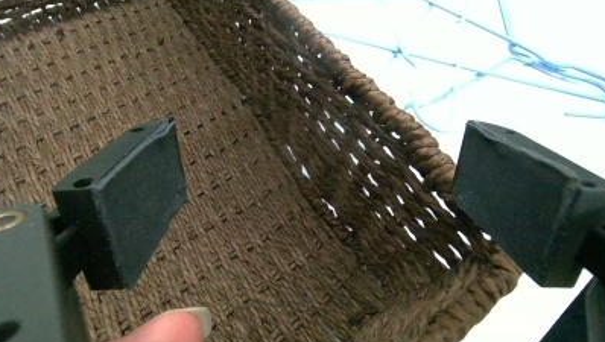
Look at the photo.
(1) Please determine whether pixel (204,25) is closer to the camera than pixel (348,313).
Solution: no
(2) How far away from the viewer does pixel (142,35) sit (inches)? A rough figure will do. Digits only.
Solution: 12
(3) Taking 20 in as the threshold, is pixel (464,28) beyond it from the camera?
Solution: no
